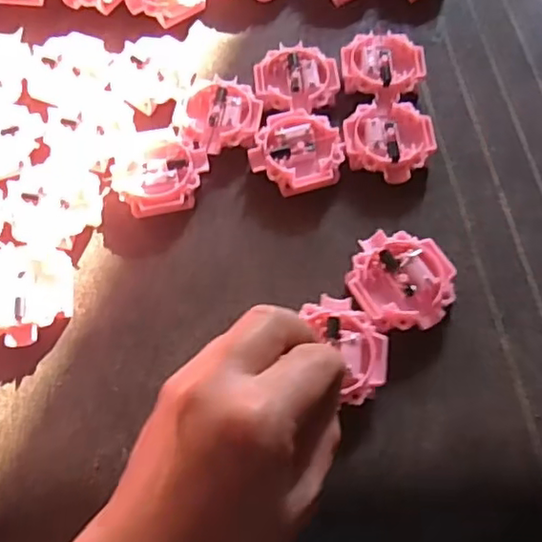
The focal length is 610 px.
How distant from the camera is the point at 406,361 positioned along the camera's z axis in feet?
1.053

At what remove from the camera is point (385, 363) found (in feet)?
1.008

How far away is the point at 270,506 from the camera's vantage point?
238mm

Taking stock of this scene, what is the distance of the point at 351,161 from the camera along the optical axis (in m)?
0.357

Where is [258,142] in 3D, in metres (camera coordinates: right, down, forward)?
(-0.008, -0.077, 0.357)

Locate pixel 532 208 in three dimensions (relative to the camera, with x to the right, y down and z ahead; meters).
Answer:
(0.151, -0.037, 0.354)

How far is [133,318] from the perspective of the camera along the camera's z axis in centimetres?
32.8

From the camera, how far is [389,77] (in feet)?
1.230

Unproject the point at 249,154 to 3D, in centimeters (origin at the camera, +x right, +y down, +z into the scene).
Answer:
(-1.3, -7.0, 35.7)

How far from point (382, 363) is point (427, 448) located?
4.4cm

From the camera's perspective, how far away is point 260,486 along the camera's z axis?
9.21 inches

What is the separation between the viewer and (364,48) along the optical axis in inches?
15.09

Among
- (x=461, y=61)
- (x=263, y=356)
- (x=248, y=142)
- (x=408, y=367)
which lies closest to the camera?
(x=263, y=356)

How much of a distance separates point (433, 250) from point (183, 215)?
0.141m

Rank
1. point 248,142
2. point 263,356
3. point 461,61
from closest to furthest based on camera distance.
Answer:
point 263,356
point 248,142
point 461,61

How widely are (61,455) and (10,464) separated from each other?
0.025 metres

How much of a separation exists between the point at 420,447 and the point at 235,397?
11.2 cm

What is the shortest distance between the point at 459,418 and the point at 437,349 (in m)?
0.035

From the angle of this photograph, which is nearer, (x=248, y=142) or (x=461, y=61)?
(x=248, y=142)

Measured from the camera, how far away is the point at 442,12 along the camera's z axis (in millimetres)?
415

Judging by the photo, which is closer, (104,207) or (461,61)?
(104,207)

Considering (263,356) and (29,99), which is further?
(29,99)

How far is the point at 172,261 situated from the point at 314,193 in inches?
3.60
